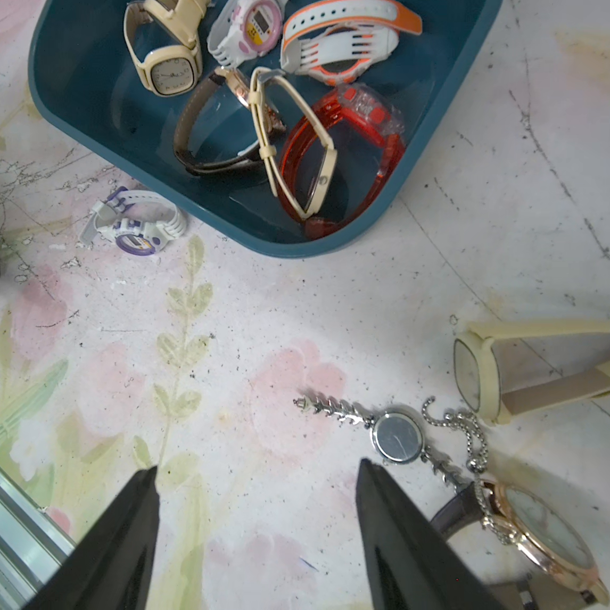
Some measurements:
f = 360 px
1. Would it be wrong to say the gripper is to the left of the cream watch at (550, 369) in the wrist camera image?
no
2. Scanning this image right to left, as in Arabic, would you reach the cream watch at (550, 369) before or after the centre?
before
